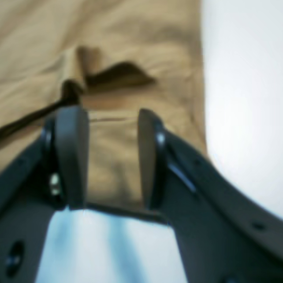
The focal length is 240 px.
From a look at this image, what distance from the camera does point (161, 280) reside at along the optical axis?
6.00 inches

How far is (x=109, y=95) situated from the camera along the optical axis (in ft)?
0.618

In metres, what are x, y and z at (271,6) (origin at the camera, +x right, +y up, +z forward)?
(0.101, 0.105, 0.203)

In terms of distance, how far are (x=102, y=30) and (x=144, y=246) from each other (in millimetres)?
181

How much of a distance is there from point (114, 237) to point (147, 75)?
12.3 cm

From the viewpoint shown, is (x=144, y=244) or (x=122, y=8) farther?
(x=122, y=8)

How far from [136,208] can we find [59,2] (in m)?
0.211

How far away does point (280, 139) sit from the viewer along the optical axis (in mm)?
173

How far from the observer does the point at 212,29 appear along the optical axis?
203 mm

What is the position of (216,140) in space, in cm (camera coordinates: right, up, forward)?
(5.1, 0.0, 17.6)

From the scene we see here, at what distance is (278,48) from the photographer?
19.2 cm

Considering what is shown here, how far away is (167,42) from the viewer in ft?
0.665

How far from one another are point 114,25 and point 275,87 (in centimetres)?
13.8

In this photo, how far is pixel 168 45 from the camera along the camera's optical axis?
0.662ft

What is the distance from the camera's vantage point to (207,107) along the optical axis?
0.184 metres

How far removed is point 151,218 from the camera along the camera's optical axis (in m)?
0.163

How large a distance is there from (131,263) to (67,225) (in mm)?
51

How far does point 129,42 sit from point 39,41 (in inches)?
3.51

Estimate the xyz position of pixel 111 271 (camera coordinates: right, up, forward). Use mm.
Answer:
(-20, -85, 156)
